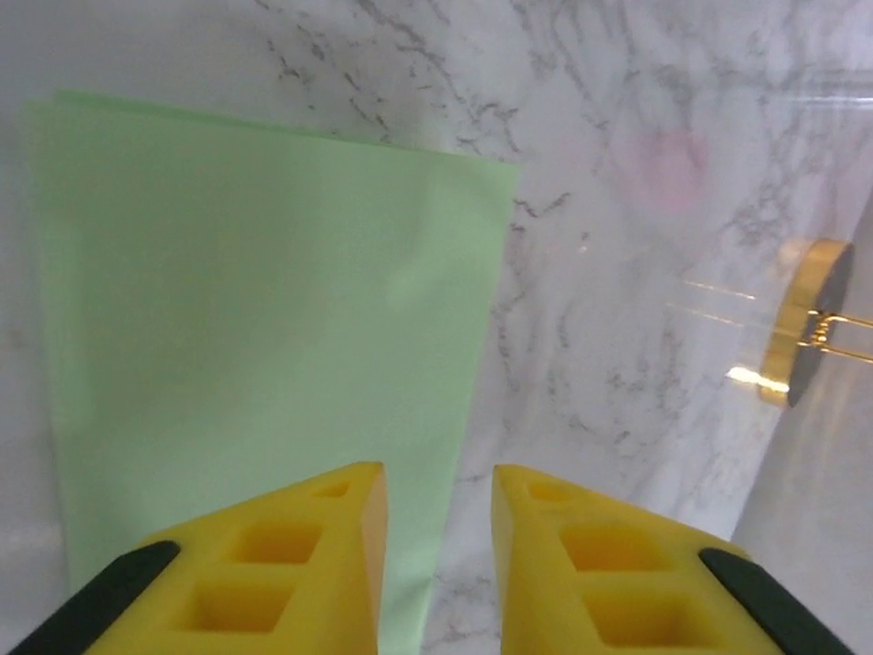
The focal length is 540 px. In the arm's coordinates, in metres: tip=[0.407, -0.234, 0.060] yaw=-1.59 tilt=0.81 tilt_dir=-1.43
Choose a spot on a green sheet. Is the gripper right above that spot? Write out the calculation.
Green sheet: at (268, 294)
Spot straight below the gripper: (298, 395)
Gap right in the image ~ -0.003 m
Gap up in the image ~ 0.026 m
Image right, in the arm's axes = (cos(yaw), sin(yaw)) = (cos(-1.59), sin(-1.59)) = (-0.019, -1.000)
Image up, in the arm's axes = (-sin(yaw), cos(yaw)) = (1.000, -0.019)
Move = gap right * image right + gap up * image up = -0.003 * (-0.019, -1.000) + 0.026 * (1.000, -0.019) = (0.026, 0.003) m
Goal = tip + move = (0.407, -0.234) + (0.026, 0.003) = (0.433, -0.231) m
Distance to move = sqrt(0.026**2 + 0.003**2) = 0.026 m
Lined up (within 0.02 m)? 0.026 >= 0.02, so no
